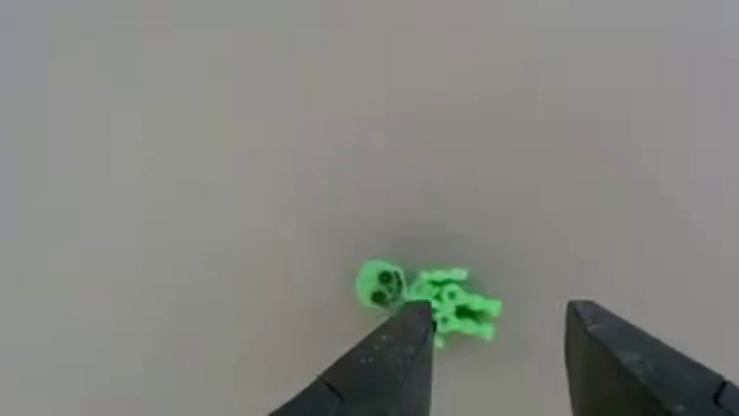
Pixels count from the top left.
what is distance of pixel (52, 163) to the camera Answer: 6.2 in
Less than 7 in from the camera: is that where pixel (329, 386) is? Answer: Yep
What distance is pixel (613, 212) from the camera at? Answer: 6.1 in
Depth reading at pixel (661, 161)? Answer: 6.0 in
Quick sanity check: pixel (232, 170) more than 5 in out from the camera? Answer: Yep
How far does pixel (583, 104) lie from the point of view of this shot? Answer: 6.1 in
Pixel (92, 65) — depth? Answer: 6.1 in
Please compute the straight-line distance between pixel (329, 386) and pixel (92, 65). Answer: 4.6 in
